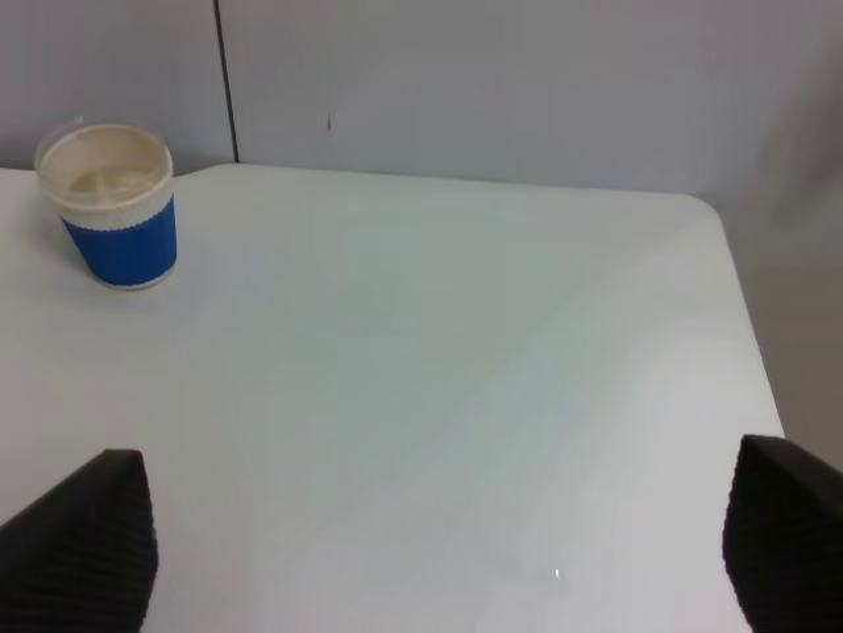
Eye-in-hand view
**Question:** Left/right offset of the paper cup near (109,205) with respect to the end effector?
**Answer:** Maybe 18 cm left.

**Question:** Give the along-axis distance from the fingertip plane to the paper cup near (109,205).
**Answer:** Roughly 36 cm.

